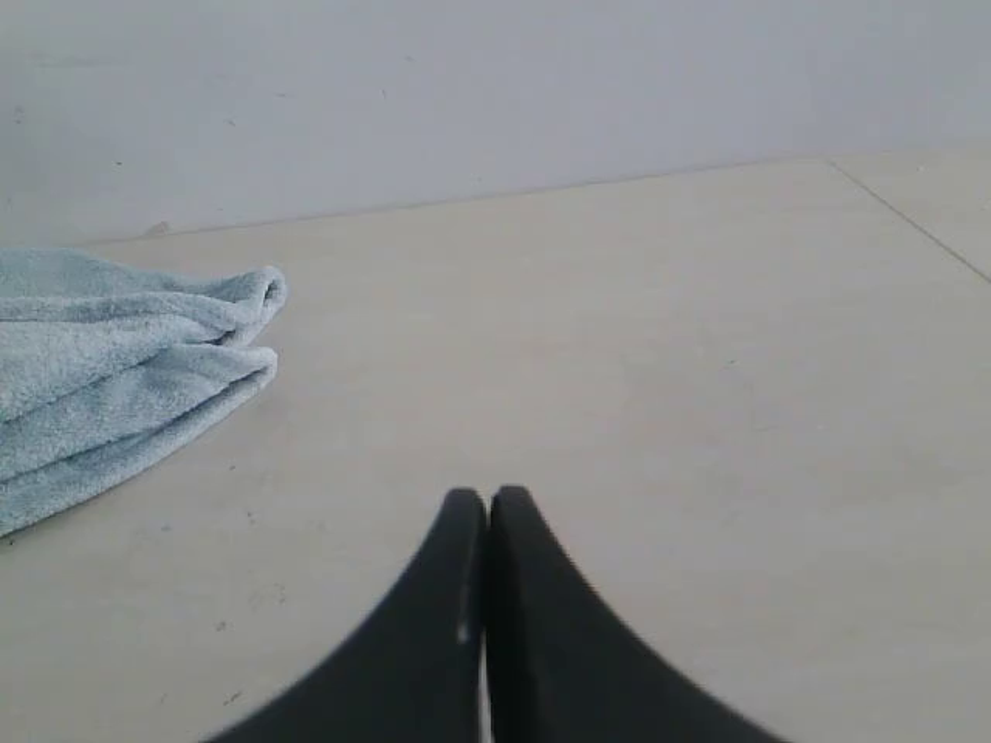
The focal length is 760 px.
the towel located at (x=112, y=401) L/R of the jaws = Left.
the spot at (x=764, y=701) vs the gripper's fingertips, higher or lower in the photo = Lower.
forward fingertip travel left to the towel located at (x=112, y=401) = 307 mm.
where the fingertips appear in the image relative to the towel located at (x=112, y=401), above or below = Below.
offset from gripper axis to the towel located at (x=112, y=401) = 217 mm to the left and 117 mm down.
